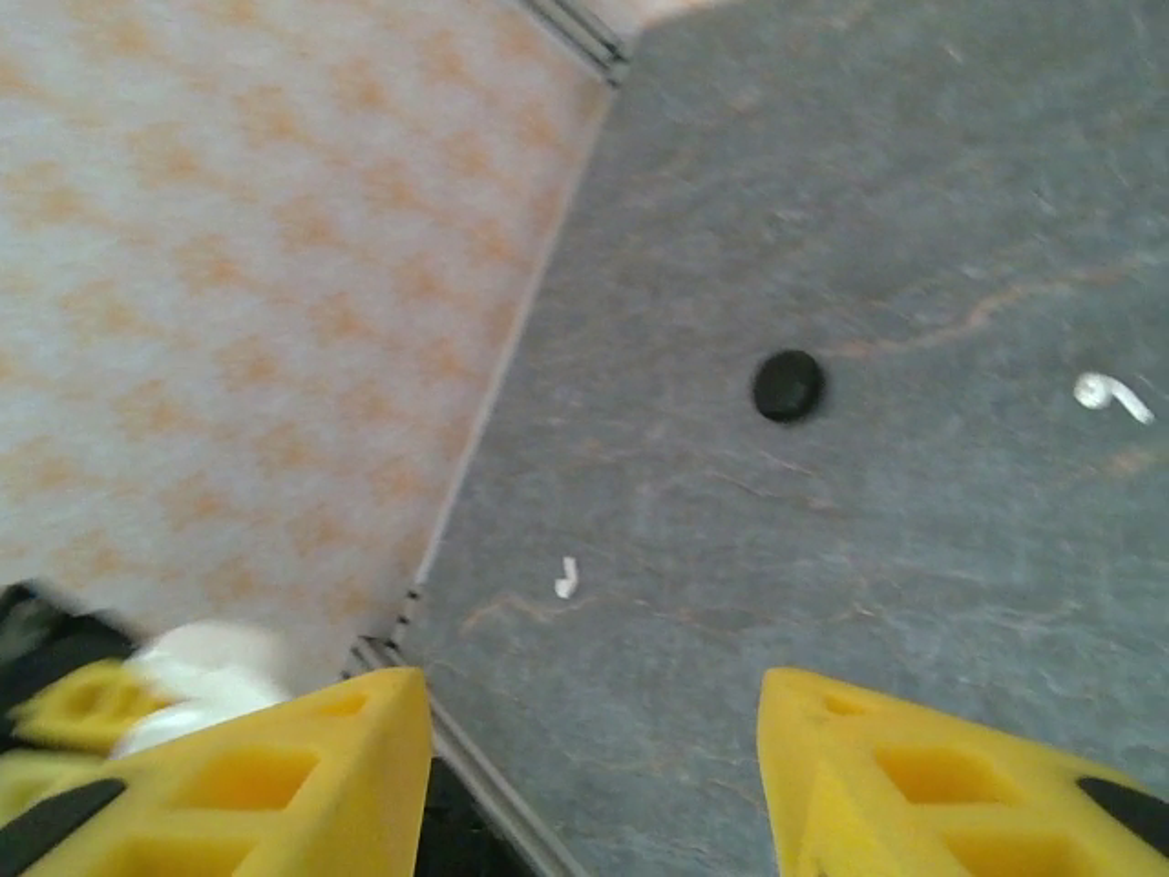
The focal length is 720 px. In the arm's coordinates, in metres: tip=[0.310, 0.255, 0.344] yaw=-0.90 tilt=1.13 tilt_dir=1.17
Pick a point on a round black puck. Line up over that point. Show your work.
Round black puck: pixel (788, 384)
Where the gripper would land: (1148, 757)
Error right in the picture ≈ -0.126 m
Error up in the picture ≈ 0.224 m
Picture right, in the arm's axes = (cos(yaw), sin(yaw)) = (cos(-0.90), sin(-0.90)) = (0.622, -0.783)
Picture up, in the arm's axes = (-sin(yaw), cos(yaw)) = (0.783, 0.622)
Move = error right × picture right + error up × picture up = -0.126 × (0.622, -0.783) + 0.224 × (0.783, 0.622) = (0.097, 0.238) m
New position = tip + move = (0.310, 0.255) + (0.097, 0.238) = (0.407, 0.493) m
Distance to move = √(0.097² + 0.238²) = 0.257 m
Lined up to begin with (within 0.02 m)? 0.257 ≥ 0.02, so no
